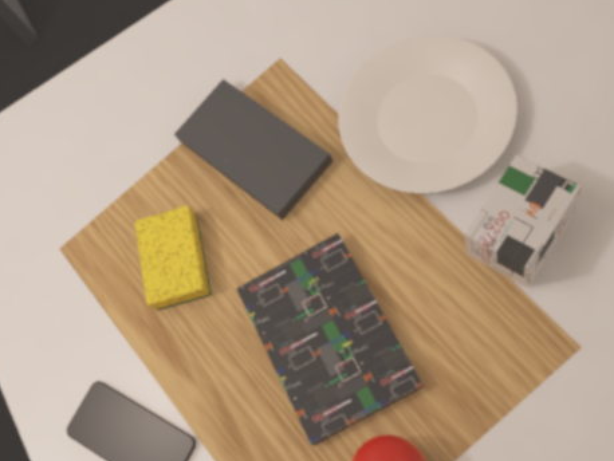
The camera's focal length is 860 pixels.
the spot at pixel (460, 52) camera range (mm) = 982
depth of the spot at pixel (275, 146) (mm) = 984
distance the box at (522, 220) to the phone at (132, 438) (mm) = 469
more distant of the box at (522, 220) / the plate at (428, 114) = plate
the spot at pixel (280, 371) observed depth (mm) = 898
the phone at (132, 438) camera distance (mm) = 919
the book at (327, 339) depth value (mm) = 899
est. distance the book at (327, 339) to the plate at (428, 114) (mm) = 283
